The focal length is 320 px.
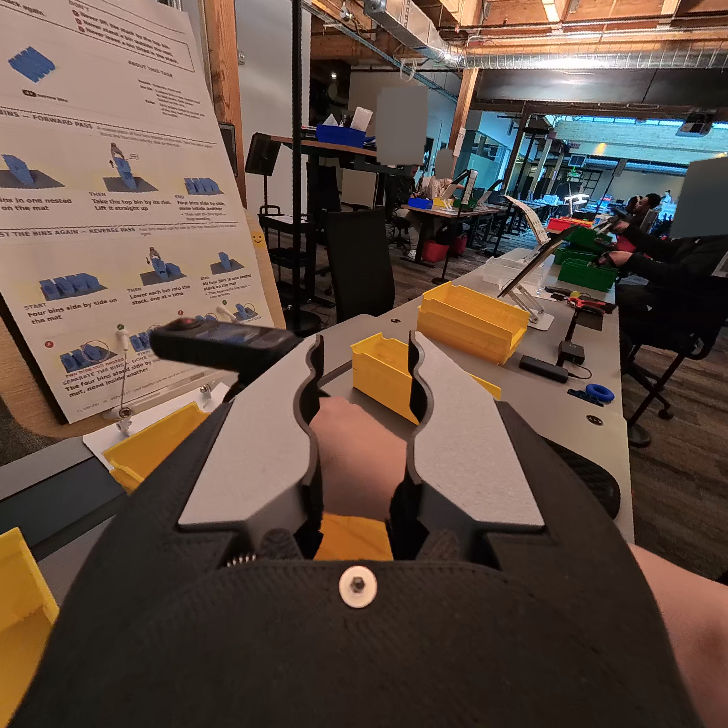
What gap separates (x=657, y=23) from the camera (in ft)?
12.818

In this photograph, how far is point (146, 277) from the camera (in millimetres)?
386

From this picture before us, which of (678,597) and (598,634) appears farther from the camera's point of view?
(678,597)

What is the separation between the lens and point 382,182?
10.820 ft

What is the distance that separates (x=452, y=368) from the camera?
10.8 cm

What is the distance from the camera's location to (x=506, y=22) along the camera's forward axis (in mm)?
4398

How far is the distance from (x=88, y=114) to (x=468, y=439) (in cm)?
48.9

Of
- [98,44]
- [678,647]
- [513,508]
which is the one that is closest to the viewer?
[513,508]

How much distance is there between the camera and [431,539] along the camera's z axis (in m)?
0.060

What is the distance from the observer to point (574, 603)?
51 millimetres

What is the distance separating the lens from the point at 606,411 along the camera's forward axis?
746mm

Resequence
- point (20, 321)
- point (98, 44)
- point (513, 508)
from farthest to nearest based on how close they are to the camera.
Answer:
point (98, 44), point (20, 321), point (513, 508)

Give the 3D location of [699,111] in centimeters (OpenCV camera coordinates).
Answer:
(501.1, -377.1, 469.4)

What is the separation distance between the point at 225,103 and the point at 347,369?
2.779 meters

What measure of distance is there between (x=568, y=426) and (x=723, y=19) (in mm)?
6331

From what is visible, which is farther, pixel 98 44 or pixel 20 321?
pixel 98 44

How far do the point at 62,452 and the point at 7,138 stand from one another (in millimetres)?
394

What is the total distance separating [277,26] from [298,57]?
4.107 meters

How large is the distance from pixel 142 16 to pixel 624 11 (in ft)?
22.168

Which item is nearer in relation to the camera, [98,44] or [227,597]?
[227,597]

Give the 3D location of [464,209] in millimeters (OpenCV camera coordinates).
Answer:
(1488, -2273, 4675)

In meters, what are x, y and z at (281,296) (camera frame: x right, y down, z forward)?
(-0.688, -0.574, 2.733)

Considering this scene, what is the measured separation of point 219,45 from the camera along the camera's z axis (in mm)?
2267
